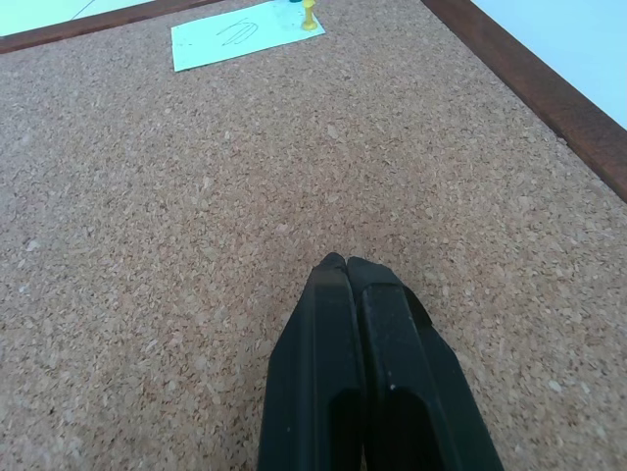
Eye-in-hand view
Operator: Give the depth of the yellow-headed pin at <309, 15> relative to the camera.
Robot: 19.6 cm.
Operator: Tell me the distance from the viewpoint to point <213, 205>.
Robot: 12.7 cm.
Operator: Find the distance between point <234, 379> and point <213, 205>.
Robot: 5.8 cm.
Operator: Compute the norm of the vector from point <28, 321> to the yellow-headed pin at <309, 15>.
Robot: 18.2 cm.
